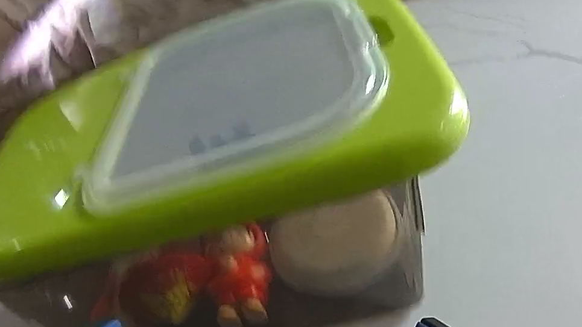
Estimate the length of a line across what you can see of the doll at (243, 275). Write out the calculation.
Real size ~ 3.8 cm
Endpoints: (209, 281), (271, 271)
Size in the image = sqrt((271 - 209)**2 + (281 - 271)**2) = 63 px
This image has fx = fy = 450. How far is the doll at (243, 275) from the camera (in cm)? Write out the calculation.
Distance from the camera = focal length * real size / size in the image = 450 * 3.8 / 63 = 27.1 cm
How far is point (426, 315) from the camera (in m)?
0.297
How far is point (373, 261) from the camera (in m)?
0.254
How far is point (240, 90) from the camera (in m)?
0.252
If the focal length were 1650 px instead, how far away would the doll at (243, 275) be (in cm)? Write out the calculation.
Distance from the camera = focal length * real size / size in the image = 1650 * 3.8 / 63 = 99.5 cm
